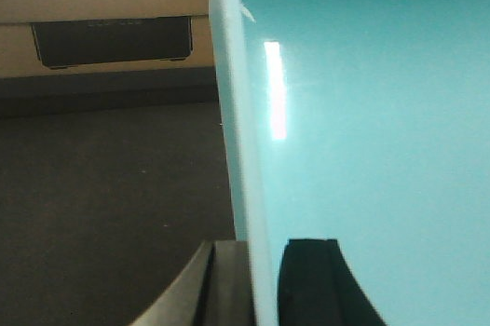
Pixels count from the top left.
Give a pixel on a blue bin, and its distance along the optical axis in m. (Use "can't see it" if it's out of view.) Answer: (394, 168), 0.205 m
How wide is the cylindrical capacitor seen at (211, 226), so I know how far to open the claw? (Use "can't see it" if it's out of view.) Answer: can't see it
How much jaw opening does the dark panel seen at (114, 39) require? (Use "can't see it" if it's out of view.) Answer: ~0.069 m
